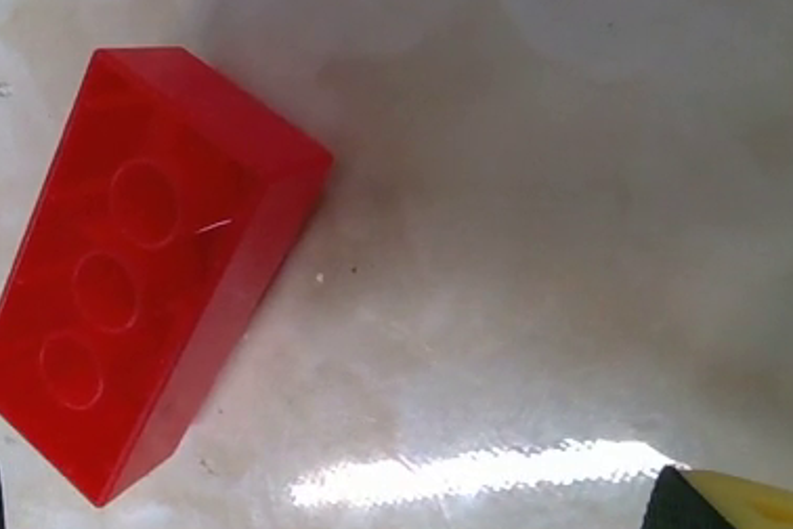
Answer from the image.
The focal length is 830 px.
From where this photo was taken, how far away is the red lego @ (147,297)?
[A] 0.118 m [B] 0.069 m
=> [A]
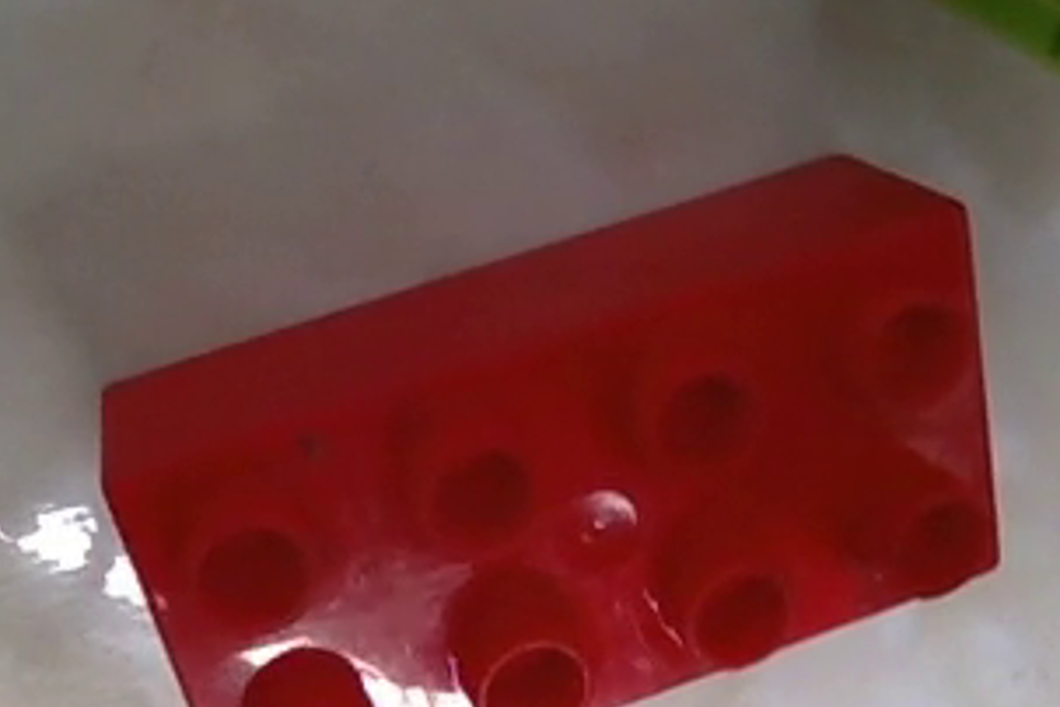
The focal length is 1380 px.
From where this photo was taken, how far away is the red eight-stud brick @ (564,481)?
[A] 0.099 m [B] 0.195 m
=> [A]
